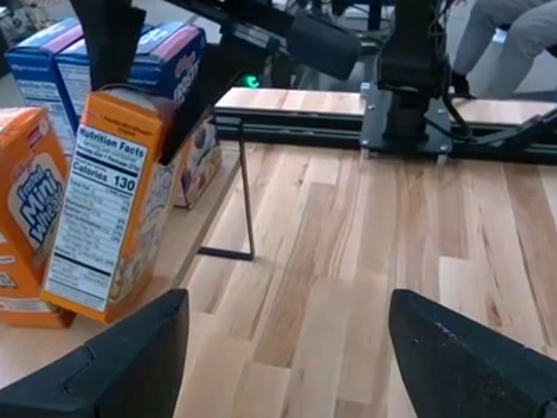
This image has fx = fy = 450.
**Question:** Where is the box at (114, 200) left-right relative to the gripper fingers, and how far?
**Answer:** 8 cm left

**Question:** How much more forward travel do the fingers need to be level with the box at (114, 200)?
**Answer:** 13 cm

